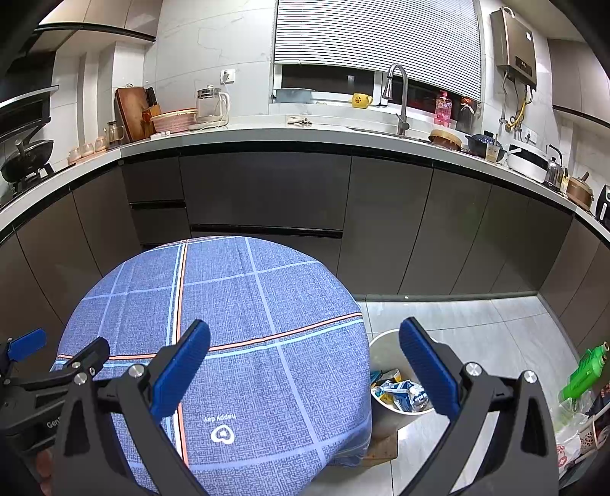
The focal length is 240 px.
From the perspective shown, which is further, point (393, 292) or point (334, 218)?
point (393, 292)

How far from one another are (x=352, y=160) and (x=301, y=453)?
0.830 m

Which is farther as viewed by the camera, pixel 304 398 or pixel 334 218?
pixel 334 218

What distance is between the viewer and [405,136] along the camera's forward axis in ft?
3.485

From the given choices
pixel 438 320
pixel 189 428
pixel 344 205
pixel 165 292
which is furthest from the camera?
pixel 438 320

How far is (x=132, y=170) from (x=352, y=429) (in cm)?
118.4

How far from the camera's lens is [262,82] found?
3.540ft

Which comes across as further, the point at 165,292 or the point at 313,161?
the point at 313,161

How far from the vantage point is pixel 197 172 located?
82.1 centimetres

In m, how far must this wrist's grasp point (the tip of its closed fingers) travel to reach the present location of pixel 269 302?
0.258

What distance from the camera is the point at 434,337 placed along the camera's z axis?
96.3 centimetres

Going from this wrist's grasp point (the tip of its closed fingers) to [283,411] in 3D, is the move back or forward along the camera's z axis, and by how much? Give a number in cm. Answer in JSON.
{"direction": "forward", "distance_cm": 9.5}

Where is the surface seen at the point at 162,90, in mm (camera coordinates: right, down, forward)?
(-936, -1057, 1031)

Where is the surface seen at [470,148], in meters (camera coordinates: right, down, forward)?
(0.991, -0.630, 1.052)

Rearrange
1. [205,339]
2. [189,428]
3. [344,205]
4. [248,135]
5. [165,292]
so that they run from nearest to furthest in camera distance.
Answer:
[205,339] < [189,428] < [165,292] < [248,135] < [344,205]

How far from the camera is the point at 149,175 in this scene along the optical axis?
2.699ft

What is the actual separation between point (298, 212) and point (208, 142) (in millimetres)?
448

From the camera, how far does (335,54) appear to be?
99.7 cm

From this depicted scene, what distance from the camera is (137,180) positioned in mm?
831

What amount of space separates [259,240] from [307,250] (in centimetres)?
48.4

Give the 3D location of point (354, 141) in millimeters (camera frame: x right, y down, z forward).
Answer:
(170, -392, 743)

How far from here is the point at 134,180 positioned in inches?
32.68

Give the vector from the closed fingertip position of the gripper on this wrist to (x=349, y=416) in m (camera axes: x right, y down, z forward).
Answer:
(0.048, 0.150, 0.091)

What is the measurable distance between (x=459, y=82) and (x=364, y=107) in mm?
727

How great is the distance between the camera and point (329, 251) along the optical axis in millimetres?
1003

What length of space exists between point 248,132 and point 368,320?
96.0 cm

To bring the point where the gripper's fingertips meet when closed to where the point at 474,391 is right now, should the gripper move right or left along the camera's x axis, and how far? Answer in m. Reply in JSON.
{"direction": "right", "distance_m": 0.054}
